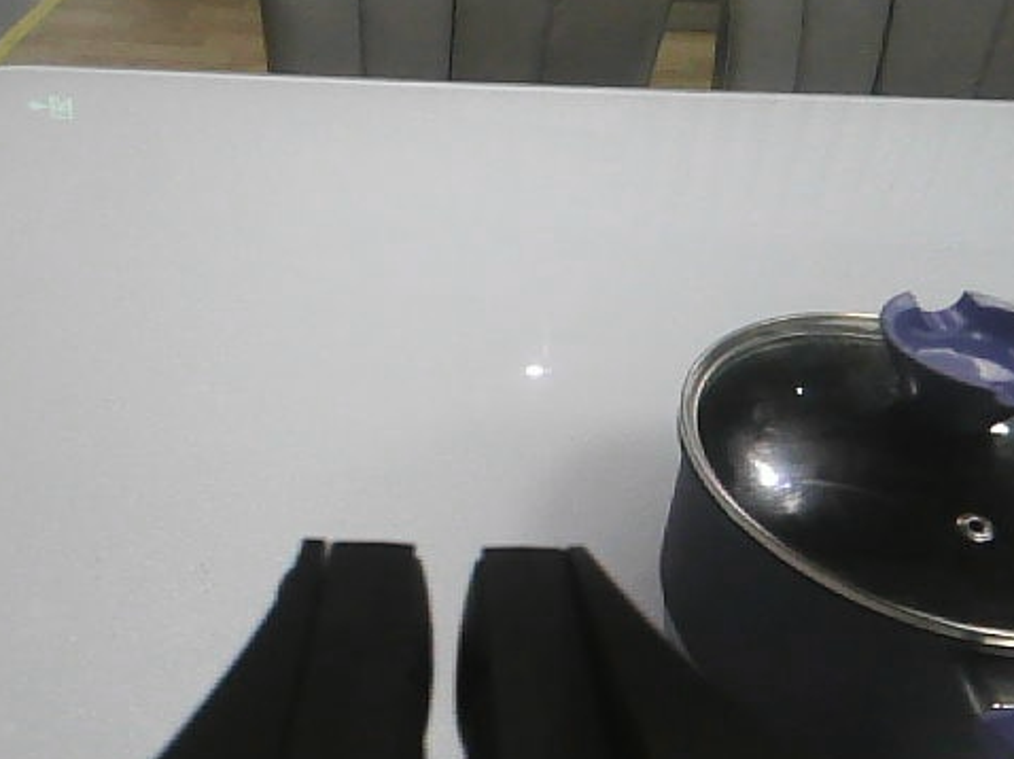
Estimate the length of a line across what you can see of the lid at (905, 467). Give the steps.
Actual span: about 8.6 cm
Endpoints: (905, 340), (905, 620)
Apparent span = 620 - 340 = 280 px
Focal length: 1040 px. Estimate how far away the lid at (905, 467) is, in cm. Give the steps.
Distance from the camera = focal length * actual span / apparent span = 1040 * 8.6 / 280 = 31.9 cm
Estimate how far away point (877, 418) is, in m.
0.363
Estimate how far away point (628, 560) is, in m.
0.428
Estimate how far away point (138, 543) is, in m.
0.425
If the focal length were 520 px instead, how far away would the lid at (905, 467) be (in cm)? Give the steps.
Distance from the camera = focal length * actual span / apparent span = 520 * 8.6 / 280 = 16.0 cm
